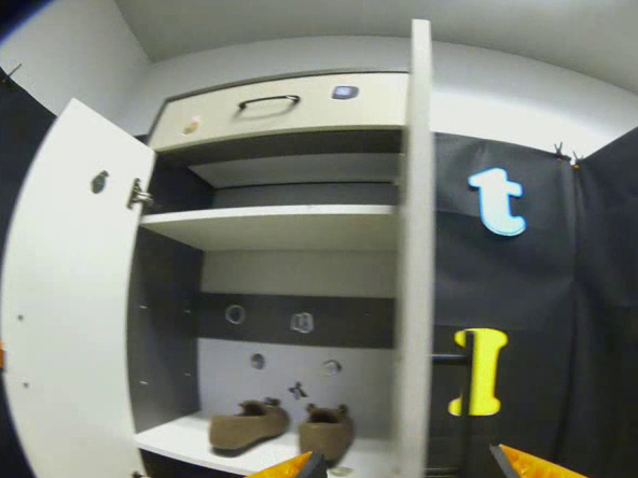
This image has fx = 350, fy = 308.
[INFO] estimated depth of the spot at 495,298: 91 cm
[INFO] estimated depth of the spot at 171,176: 71 cm
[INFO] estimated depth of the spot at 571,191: 98 cm
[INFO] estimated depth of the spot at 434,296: 93 cm
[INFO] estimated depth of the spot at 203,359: 76 cm
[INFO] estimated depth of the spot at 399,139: 58 cm
